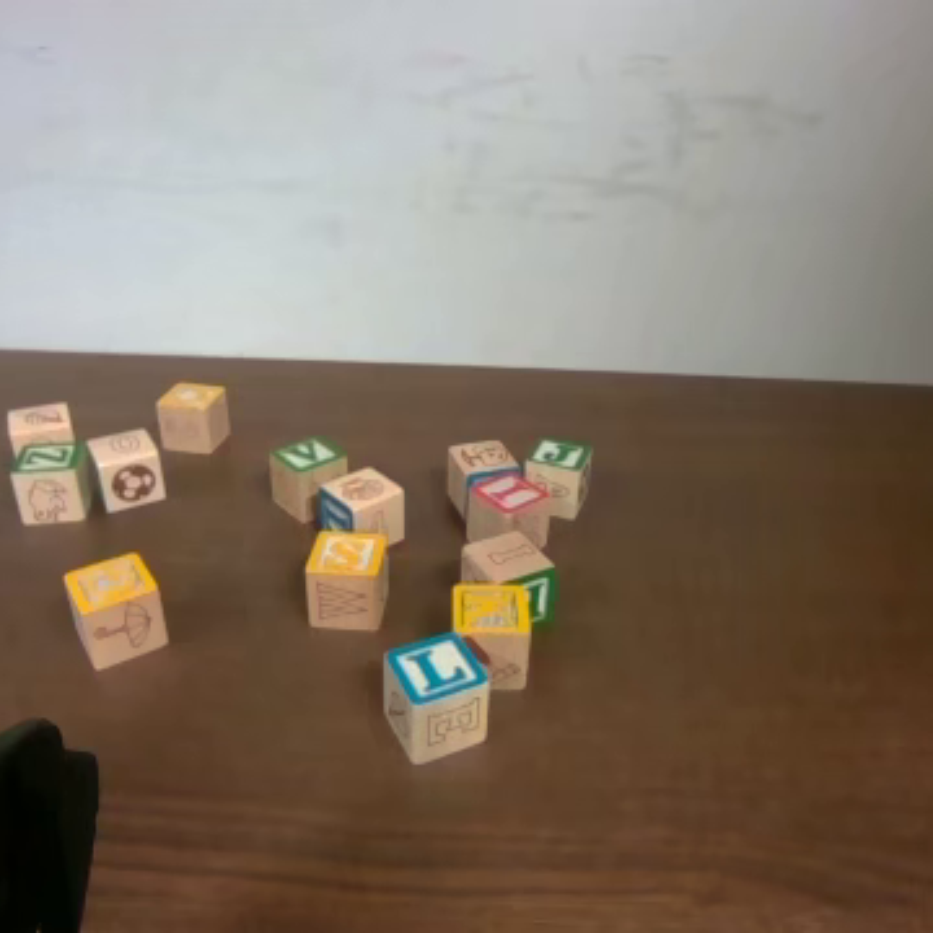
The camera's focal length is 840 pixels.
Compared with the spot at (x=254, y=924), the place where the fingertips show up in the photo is higher.
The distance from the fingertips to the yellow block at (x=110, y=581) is 0.29 m.
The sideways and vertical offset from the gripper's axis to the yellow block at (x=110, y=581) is 0.15 m to the left and 0.11 m down.
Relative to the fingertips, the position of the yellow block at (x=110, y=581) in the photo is higher.
